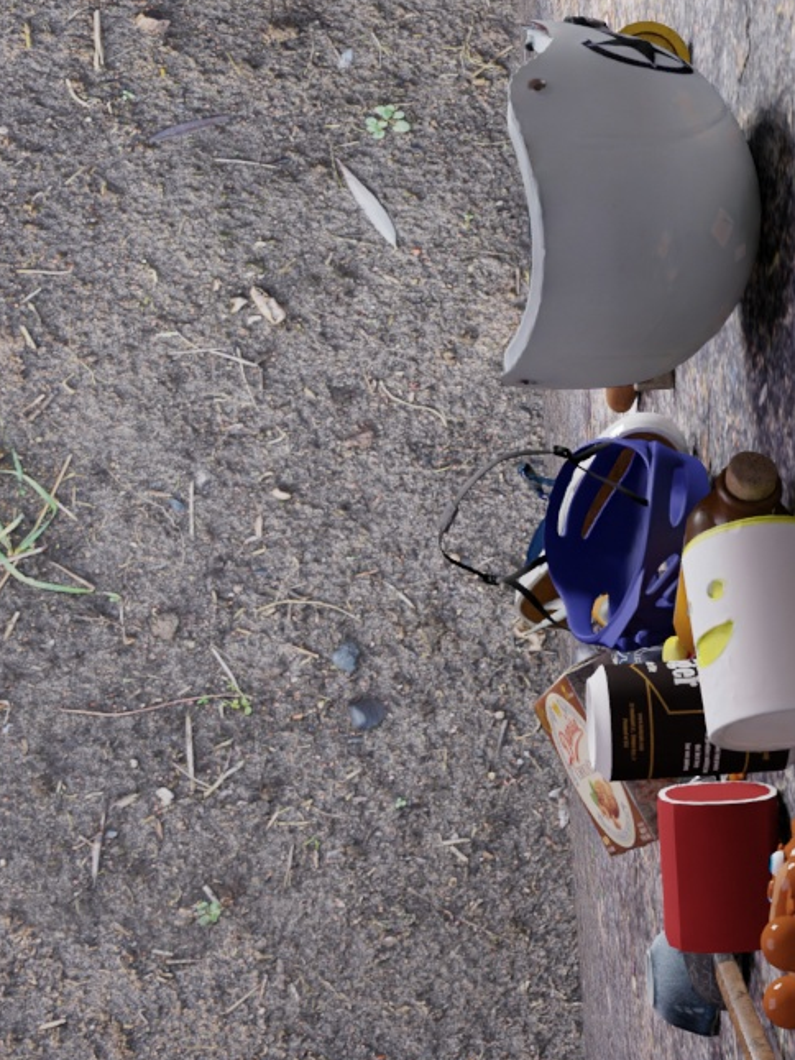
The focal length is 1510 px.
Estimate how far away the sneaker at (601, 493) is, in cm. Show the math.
Edge pixels: (626, 410), (626, 645)
Physical span parallel to the image plane ≈ 21.7 cm
Span in the image = 645 − 410 = 235 px
Depth = focal length × physical span / span in the image = 1510 × 21.7 / 235 = 139.4 cm
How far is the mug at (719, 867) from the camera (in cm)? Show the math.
Edge pixels: (719, 781), (719, 953)
Physical span parallel to the image plane ≈ 11.6 cm
Span in the image = 953 − 781 = 172 px
Depth = focal length × physical span / span in the image = 1510 × 11.6 / 172 = 101.8 cm
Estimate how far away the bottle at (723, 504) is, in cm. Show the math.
Edge pixels: (779, 471), (664, 655)
Physical span parallel to the image plane ≈ 13.2 cm
Span in the image = √((779 − 664)² + (655 − 471)²) = 217 px
Depth = focal length × physical span / span in the image = 1510 × 13.2 / 217 = 91.9 cm
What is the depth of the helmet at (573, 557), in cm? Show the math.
Edge pixels: (440, 533), (687, 533)
Physical span parallel to the image plane ≈ 19.0 cm
Span in the image = 687 − 440 = 247 px
Depth = focal length × physical span / span in the image = 1510 × 19.0 / 247 = 116.2 cm
